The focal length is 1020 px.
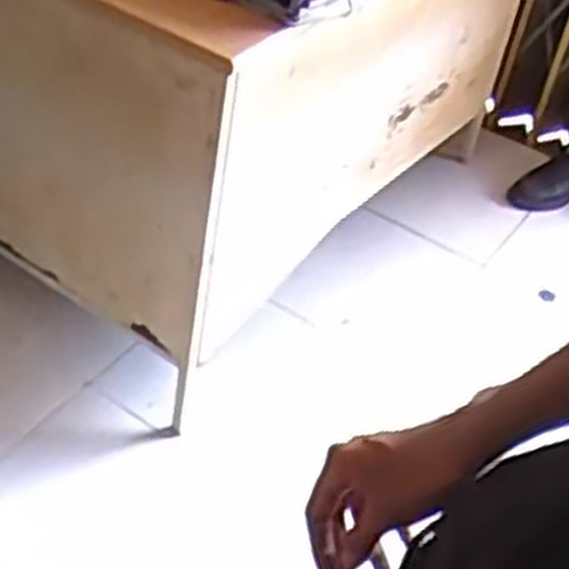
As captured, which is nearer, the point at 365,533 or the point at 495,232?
the point at 365,533

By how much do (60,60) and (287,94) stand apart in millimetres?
324

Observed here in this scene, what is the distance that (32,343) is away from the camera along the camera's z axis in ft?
5.94

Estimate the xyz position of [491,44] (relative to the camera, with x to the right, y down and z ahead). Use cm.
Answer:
(43.1, -50.1, 213.4)

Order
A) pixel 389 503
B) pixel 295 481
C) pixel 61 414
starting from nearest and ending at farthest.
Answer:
pixel 389 503 → pixel 61 414 → pixel 295 481

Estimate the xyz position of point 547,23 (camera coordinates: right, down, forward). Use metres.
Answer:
(0.590, -0.589, 2.309)

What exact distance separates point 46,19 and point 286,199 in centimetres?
50.1

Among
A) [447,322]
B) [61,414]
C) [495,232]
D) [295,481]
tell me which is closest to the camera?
[61,414]

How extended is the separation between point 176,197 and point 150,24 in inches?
10.21

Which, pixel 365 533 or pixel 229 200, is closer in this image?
pixel 365 533

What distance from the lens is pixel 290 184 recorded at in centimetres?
164.7

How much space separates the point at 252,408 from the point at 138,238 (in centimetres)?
42.4

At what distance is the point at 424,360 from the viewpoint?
206.7cm

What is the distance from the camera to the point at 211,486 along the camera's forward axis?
1.77 meters

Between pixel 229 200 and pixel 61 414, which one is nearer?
pixel 229 200

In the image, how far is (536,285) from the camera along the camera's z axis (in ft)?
7.18

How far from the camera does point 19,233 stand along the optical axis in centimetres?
163.0

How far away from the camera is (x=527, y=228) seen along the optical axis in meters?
2.26

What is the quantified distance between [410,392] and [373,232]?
32.1 cm

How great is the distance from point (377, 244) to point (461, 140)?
0.46 metres

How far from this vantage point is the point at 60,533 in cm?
161.3

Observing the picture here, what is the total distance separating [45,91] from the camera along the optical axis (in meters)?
1.43

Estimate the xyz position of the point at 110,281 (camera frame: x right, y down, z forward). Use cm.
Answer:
(-27.7, -0.5, 161.9)
